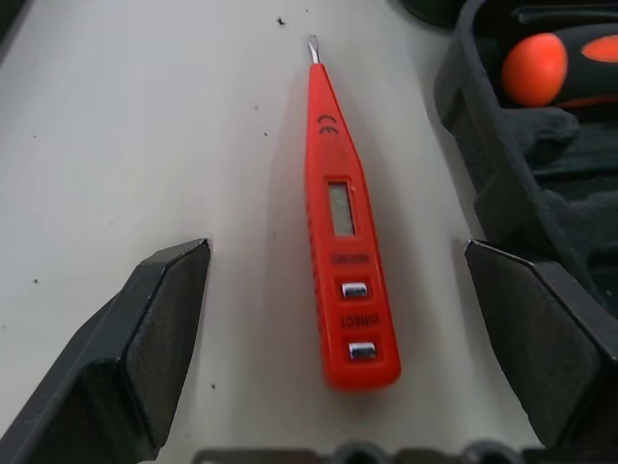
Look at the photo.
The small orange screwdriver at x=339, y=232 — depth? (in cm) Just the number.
9.9
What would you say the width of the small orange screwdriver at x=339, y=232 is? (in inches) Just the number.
0.6
